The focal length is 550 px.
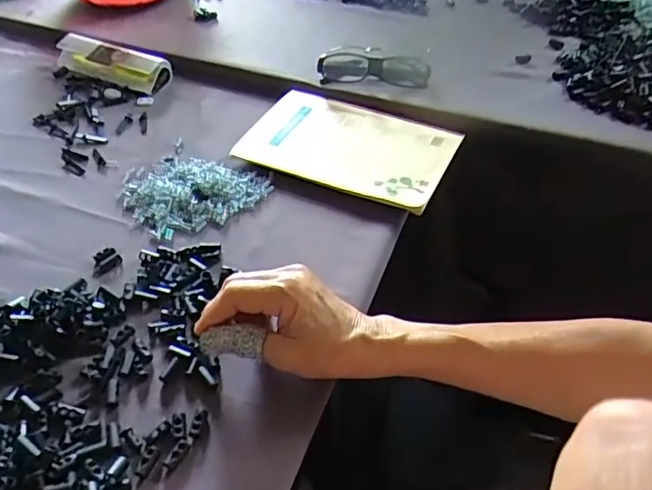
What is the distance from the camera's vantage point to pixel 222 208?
51.7 cm

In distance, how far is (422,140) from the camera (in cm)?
58.4

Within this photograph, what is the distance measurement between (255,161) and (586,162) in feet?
1.155

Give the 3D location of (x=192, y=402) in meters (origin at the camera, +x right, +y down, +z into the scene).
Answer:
(-0.091, 0.108, 0.375)

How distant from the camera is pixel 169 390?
385 mm

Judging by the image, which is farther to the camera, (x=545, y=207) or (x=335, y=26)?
(x=335, y=26)

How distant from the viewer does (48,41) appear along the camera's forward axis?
30.87 inches

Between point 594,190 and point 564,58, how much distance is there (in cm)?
19.9

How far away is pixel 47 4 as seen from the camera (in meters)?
0.840

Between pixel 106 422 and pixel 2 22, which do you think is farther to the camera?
pixel 2 22

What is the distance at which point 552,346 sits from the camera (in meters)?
0.368

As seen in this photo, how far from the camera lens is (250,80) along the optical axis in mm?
687

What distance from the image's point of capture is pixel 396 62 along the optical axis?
0.652 metres

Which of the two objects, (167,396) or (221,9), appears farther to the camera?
(221,9)

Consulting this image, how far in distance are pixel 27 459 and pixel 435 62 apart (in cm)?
57.9

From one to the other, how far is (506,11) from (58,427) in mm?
809

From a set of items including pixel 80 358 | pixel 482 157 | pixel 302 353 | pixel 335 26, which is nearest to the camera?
pixel 302 353

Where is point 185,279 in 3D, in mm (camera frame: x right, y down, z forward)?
(-116, 28, 452)

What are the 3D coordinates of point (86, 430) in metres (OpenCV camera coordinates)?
(-0.157, 0.122, 0.360)

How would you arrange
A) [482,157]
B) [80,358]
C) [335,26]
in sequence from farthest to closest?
[335,26] > [482,157] > [80,358]

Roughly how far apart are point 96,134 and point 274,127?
0.662ft

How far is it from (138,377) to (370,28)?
0.566 metres

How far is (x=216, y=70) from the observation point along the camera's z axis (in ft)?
2.294
